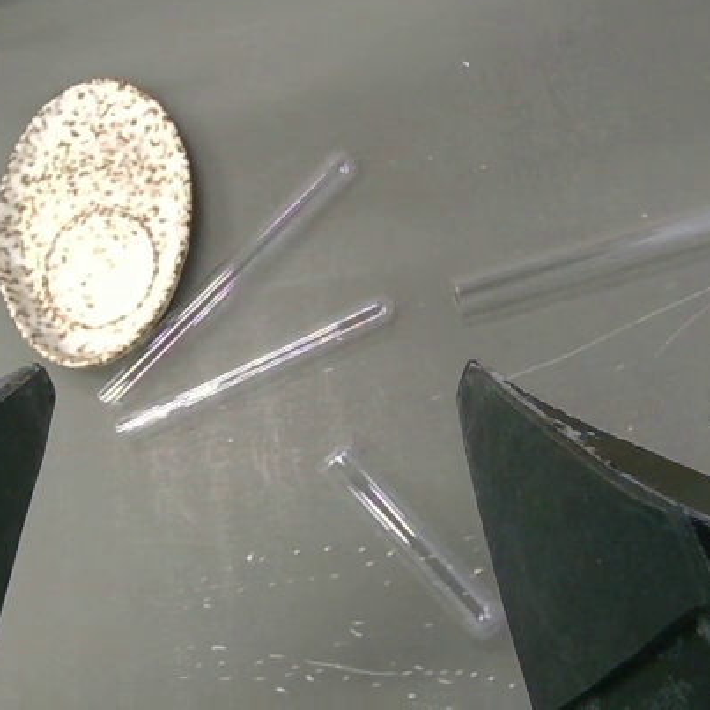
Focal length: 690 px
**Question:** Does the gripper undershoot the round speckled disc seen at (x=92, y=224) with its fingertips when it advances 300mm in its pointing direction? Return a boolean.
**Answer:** False

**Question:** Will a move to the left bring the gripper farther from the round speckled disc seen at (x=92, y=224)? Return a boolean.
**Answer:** False

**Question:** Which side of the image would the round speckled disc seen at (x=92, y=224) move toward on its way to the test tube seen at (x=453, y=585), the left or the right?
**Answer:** Right.

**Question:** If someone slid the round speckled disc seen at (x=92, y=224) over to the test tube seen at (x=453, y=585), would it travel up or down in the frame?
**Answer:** Down.

